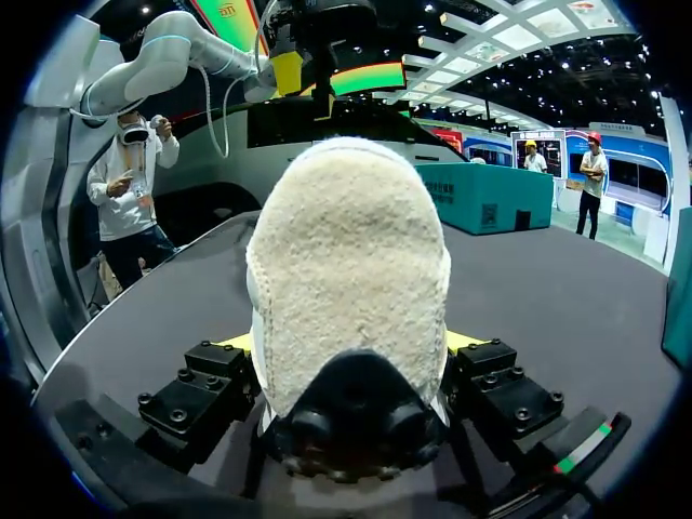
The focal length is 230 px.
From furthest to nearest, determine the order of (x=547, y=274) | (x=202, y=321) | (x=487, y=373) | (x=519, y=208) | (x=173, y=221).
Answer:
(x=173, y=221) → (x=519, y=208) → (x=547, y=274) → (x=202, y=321) → (x=487, y=373)

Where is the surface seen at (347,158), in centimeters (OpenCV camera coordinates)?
(-0.1, -2.6, 6.3)

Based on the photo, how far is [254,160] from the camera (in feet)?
7.451

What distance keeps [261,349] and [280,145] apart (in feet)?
8.604

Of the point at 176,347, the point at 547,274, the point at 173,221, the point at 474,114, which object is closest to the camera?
the point at 176,347

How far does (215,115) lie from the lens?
6.783 feet

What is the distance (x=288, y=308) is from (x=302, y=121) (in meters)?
2.705

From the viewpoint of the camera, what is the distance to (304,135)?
2323 mm

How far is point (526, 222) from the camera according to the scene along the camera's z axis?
0.410 meters

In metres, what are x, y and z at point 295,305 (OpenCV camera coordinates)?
(-0.015, 0.016, 0.061)

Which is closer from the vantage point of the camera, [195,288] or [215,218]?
[195,288]

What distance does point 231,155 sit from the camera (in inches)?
86.70

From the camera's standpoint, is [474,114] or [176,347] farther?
[474,114]

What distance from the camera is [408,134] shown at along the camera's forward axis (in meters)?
2.512

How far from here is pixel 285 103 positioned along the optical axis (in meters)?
2.186

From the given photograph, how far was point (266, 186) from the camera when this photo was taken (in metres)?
2.369

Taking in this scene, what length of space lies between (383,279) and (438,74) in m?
7.014

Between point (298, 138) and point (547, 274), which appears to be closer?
point (547, 274)

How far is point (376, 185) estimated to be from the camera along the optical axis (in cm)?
6.2

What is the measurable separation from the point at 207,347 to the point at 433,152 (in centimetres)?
303.3

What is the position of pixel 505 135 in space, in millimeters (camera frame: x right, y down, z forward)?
(4990, -3647, 5487)

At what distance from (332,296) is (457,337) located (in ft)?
0.214

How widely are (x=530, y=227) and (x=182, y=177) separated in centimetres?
308.1
